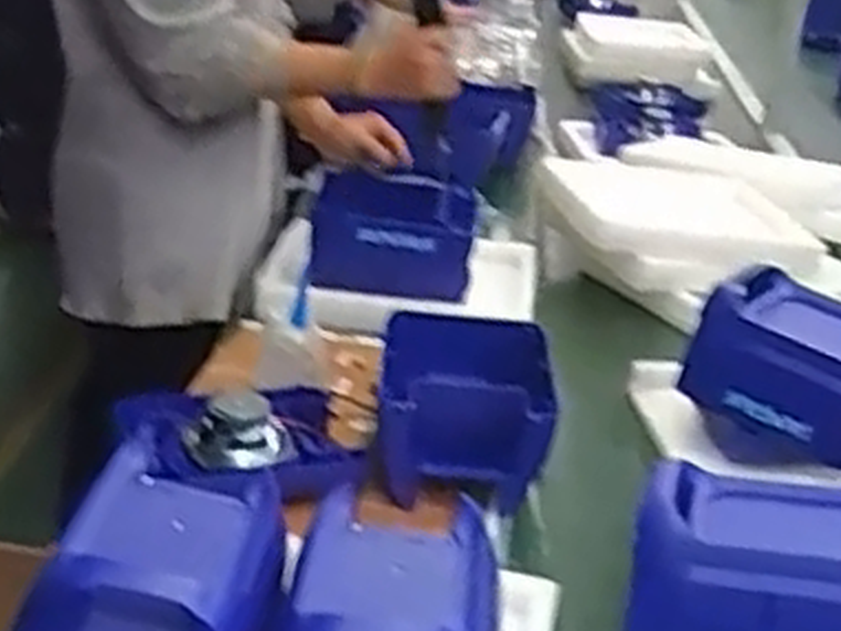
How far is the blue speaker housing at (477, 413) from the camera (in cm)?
127.3
